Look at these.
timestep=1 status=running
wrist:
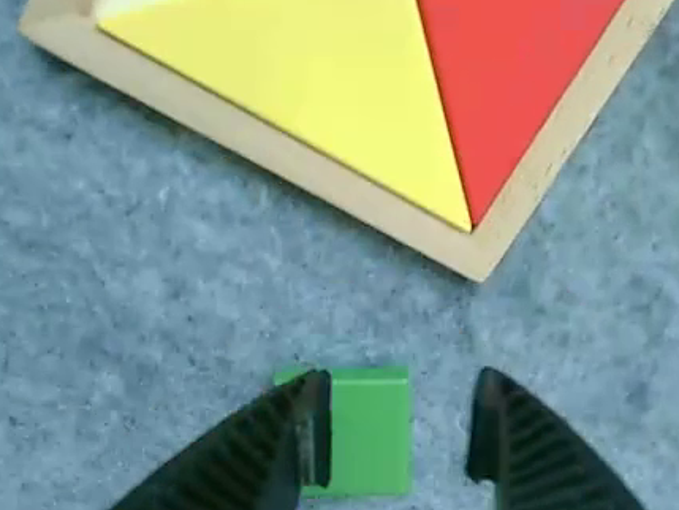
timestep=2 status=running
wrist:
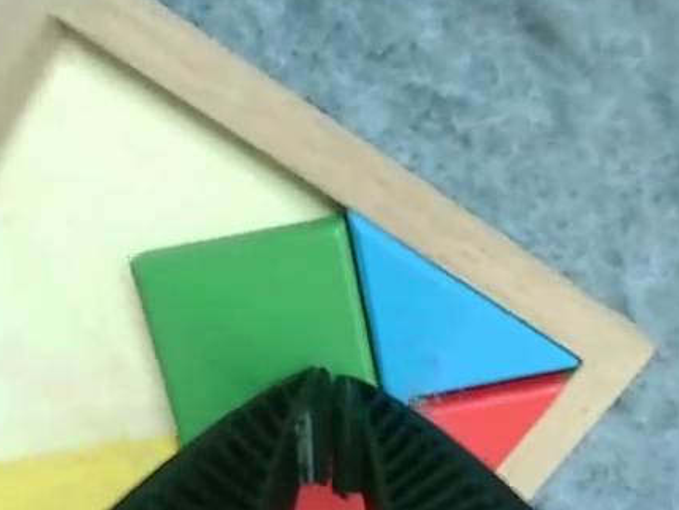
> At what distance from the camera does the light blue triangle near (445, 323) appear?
approx. 11.9 cm
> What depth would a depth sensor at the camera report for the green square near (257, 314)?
approx. 11.8 cm
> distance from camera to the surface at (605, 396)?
approx. 12.3 cm
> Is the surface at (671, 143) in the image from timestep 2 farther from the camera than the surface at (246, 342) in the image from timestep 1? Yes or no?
no
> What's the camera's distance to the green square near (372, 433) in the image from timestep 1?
approx. 18.0 cm
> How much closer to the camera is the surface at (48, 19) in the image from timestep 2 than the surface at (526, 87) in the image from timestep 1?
4.9 cm
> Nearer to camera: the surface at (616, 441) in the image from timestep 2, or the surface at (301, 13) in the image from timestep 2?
the surface at (301, 13) in the image from timestep 2
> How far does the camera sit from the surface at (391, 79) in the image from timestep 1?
approx. 15.7 cm
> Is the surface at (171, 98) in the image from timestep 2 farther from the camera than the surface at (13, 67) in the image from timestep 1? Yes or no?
no
